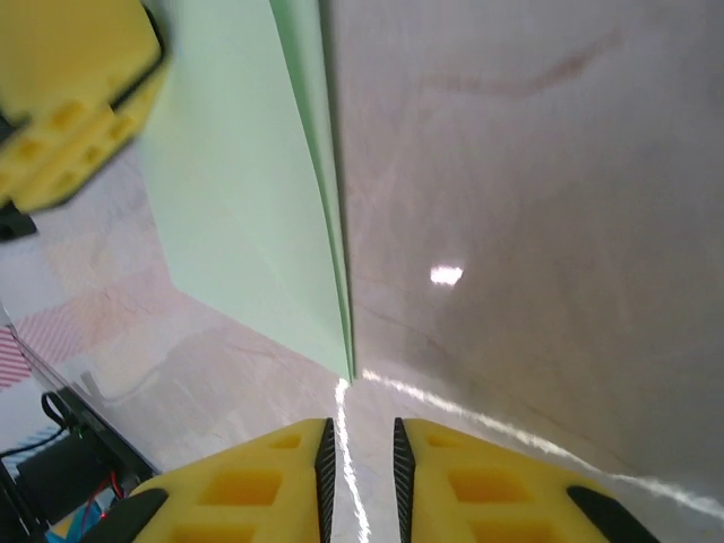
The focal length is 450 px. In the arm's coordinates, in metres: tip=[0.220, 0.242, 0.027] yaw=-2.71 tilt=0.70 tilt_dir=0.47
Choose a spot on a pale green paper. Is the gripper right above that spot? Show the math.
Pale green paper: pixel (240, 198)
Spot straight below the gripper: (413, 392)
Error right in the image ≈ -0.057 m
Error up in the image ≈ 0.037 m
Image right, in the arm's axes = (cos(yaw), sin(yaw)) = (cos(-2.71), sin(-2.71)) = (-0.908, -0.418)
Image up, in the arm's axes = (-sin(yaw), cos(yaw)) = (0.418, -0.908)
Move = error right · image right + error up · image up = -0.057 · (-0.908, -0.418) + 0.037 · (0.418, -0.908) = (0.067, -0.010) m
Target = tip + move = (0.220, 0.242) + (0.067, -0.010) = (0.287, 0.232) m
Length of the move = √(0.067² + (-0.010)²) = 0.068 m
Lined up (within 0.02 m)? 0.068 ≥ 0.02, so no
